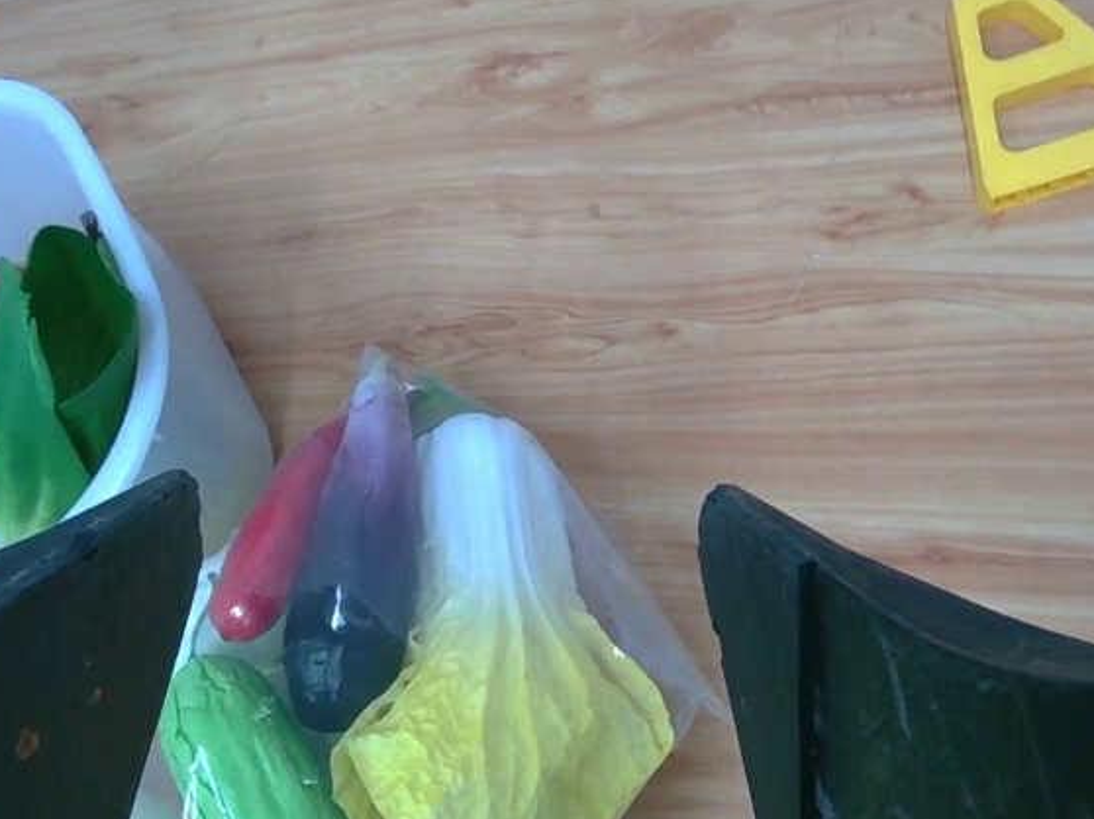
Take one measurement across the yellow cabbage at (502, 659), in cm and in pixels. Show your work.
Actual span ≈ 9.2 cm
Endpoints: (412, 634), (664, 704)
Span in the image = sqrt((664 - 412)^2 + (704 - 634)^2) = 262 px
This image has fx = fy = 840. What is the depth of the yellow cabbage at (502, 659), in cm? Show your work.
Depth = focal length * actual span / span in the image = 840 * 9.2 / 262 = 29.5 cm
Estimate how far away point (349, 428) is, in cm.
35.7
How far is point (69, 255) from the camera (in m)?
0.338
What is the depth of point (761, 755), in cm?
11.5
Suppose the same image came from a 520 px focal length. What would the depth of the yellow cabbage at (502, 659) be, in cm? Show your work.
Depth = focal length * actual span / span in the image = 520 * 9.2 / 262 = 18.3 cm
